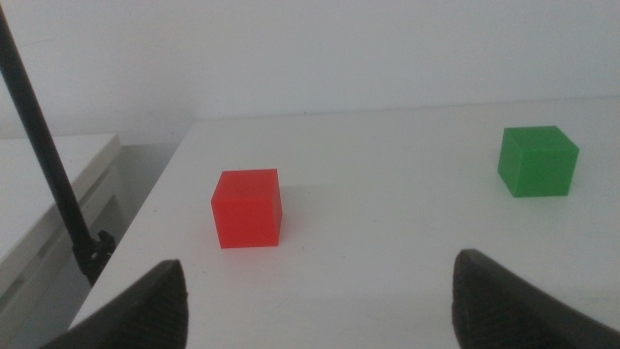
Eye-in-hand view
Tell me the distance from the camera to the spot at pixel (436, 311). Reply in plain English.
The spot at pixel (436, 311) sits 314 mm from the camera.
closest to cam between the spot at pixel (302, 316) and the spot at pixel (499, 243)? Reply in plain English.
Measured from the camera, the closer of the spot at pixel (302, 316) and the spot at pixel (499, 243) is the spot at pixel (302, 316).
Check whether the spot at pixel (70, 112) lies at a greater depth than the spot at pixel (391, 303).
yes
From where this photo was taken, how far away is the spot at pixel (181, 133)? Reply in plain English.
In camera coordinates, the spot at pixel (181, 133) has a depth of 670 mm.
